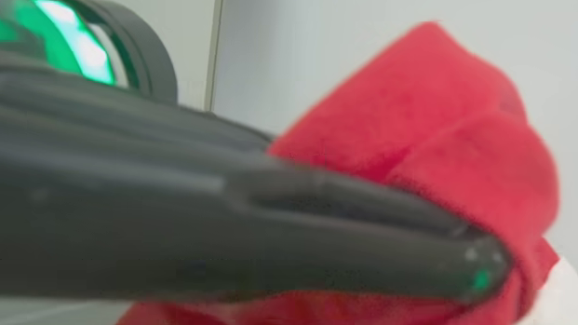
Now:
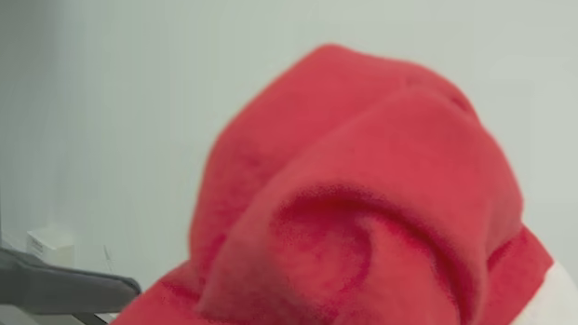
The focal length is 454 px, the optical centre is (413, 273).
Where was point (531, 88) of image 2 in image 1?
out of view
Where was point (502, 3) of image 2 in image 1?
out of view
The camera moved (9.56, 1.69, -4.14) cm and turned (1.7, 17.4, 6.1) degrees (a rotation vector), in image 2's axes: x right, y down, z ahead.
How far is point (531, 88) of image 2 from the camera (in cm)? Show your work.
In image 1: out of view, so can't triangulate
Estimated depth ≈ 49.1 cm
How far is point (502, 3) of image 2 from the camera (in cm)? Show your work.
In image 1: out of view, so can't triangulate
Estimated depth ≈ 48.5 cm
